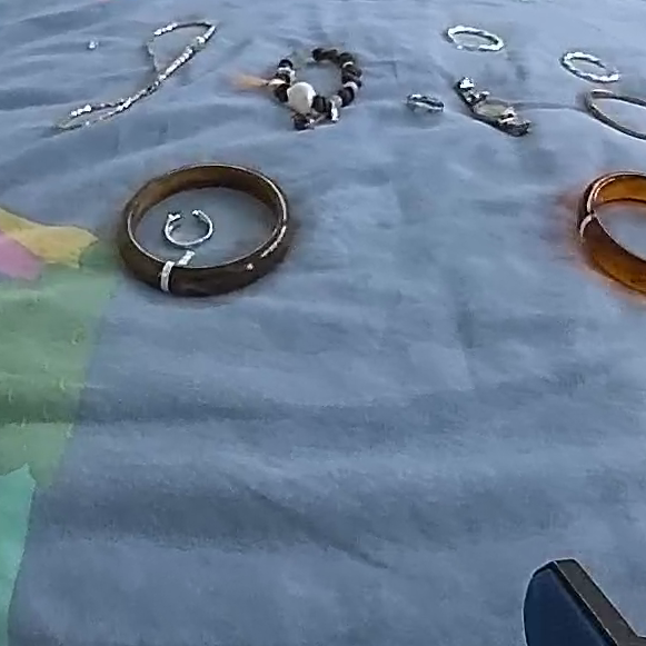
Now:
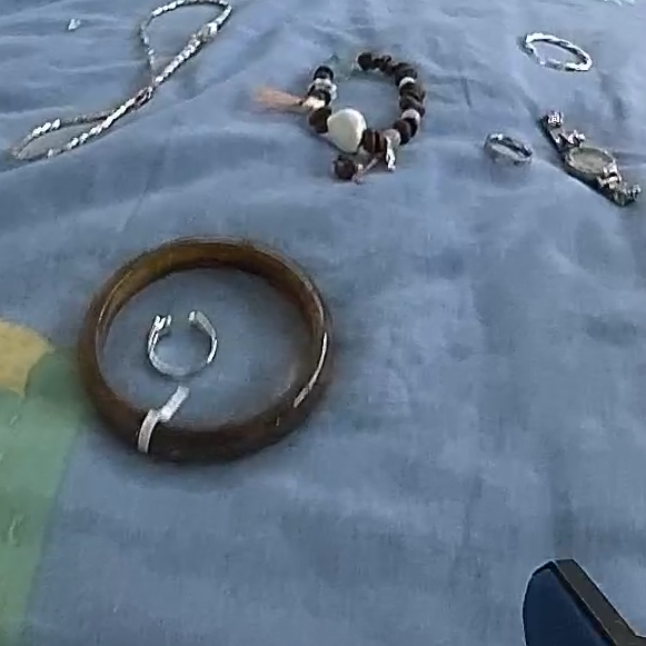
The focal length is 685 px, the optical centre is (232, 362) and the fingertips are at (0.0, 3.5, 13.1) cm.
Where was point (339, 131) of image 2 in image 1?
[296, 99]
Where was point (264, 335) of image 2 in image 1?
[245, 221]
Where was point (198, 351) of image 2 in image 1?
[199, 231]
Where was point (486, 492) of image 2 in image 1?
[404, 300]
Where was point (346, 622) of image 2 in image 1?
[306, 373]
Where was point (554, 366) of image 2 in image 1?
[455, 230]
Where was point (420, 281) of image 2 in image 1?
[355, 185]
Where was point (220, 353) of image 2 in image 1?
[215, 232]
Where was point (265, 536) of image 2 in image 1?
[248, 329]
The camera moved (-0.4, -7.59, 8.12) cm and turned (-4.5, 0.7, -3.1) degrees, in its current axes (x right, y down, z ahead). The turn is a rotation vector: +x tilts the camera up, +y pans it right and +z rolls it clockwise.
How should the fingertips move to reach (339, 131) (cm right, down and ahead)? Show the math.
In image 1: (296, 99)
Lens distortion: too large to triangulate
Depth ≈ 25.2 cm
Right of the camera ≈ 4.1 cm
Down from the camera ≈ -8.9 cm
From the fingertips = (right, down, depth) − fingertips = (4.1, -8.9, 25.2) − (0.0, 3.5, 13.1) = (4.1, -12.4, 12.1) cm
Between the fingers? no
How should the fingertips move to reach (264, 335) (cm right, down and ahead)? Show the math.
In image 1: (245, 221)
Lens distortion: small
With the camera's turn undone = (245, 221) rotated by (4.5, -0.7, 3.1) degrees = (246, 165)
Disparity in y = 165 − 335 = -170 px
Pixels from centre = 165 − 362 = -197 px
Depth = (focal length × move down − pixels from centre × move ahead) / disparity = (685 × (-7.59) − (-197) × 8.12) / (-170) = (-5199.15 − (-1599.64)) / (-170) = -3599.51 / (-170) = 21.2 cm
Right of the camera = (x − centre x) × depth / focal length = (264 − 232) × 21.2 / 685 = 1.0 cm
Down from the camera = (y − centre y) × depth / focal length = (335 − 362) × 21.2 / 685 = -0.8 cm
From the fingertips = (right, down, depth) − fingertips = (1.0, -0.8, 21.2) − (0.0, 3.5, 13.1) = (1.0, -4.3, 8.1) cm
Between the fingers? no
